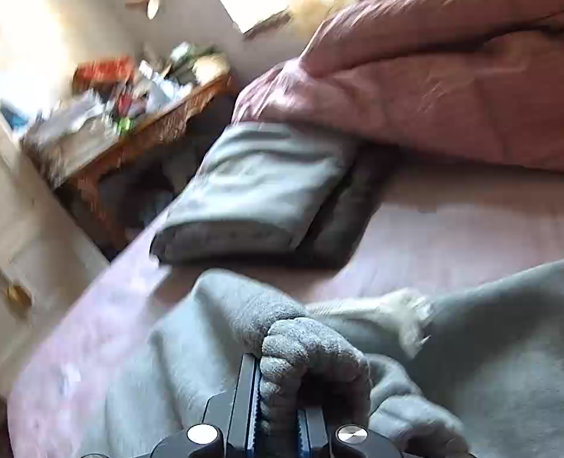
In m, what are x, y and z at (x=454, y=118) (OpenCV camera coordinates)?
(0.175, -0.117, 0.329)

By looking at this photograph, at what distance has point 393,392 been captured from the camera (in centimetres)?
12.2

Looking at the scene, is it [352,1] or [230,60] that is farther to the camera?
[230,60]

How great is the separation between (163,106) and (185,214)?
3.343 ft

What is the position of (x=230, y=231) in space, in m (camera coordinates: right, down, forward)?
(-0.057, 0.002, 0.401)

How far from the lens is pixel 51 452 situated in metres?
0.29

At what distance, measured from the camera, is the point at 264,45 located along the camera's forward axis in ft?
4.65

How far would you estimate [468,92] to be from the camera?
310 millimetres

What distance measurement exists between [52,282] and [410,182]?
1163 millimetres

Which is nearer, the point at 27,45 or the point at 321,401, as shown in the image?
the point at 321,401

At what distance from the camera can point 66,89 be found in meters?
1.45

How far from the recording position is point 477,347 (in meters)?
0.15

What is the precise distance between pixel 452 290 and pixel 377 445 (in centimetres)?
21.4

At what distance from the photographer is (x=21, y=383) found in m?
0.47

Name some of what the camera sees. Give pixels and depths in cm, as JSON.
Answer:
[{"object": "pink bedsheet", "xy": [542, 237], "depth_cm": 24.6}, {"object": "rumpled pink quilt", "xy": [512, 66], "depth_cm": 27.8}]

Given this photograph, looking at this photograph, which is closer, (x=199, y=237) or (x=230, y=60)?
(x=199, y=237)

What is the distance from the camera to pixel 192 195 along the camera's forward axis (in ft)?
1.74

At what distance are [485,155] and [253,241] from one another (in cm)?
26.8
